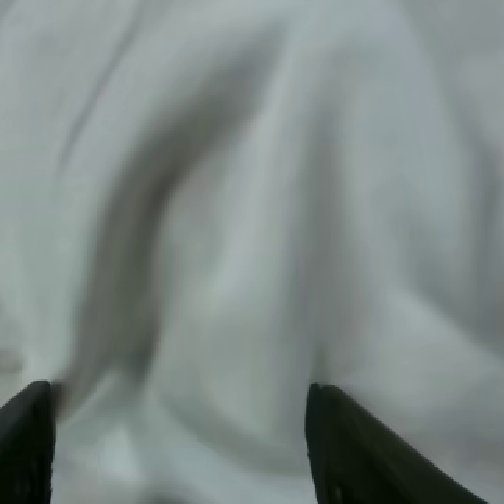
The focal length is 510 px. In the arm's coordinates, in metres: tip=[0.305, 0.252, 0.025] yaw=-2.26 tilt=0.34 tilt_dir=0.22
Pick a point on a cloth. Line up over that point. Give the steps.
Cloth: pixel (295, 163)
Where the gripper would land: (219, 349)
Error right in the picture ≈ 0.015 m
Error up in the picture ≈ 0.043 m
Picture right, in the arm's axes = (cos(yaw), sin(yaw)) = (cos(-2.26), sin(-2.26)) = (-0.636, -0.772)
Picture up, in the arm's axes = (-sin(yaw), cos(yaw)) = (0.772, -0.636)
Move = error right × picture right + error up × picture up = 0.015 × (-0.636, -0.772) + 0.043 × (0.772, -0.636) = (0.024, -0.039) m
Target = tip + move = (0.305, 0.252) + (0.024, -0.039) = (0.329, 0.213) m
Distance to move = √(0.024² + (-0.039)²) = 0.046 m
Lined up already (within 0.02 m)? 0.046 ≥ 0.02, so no
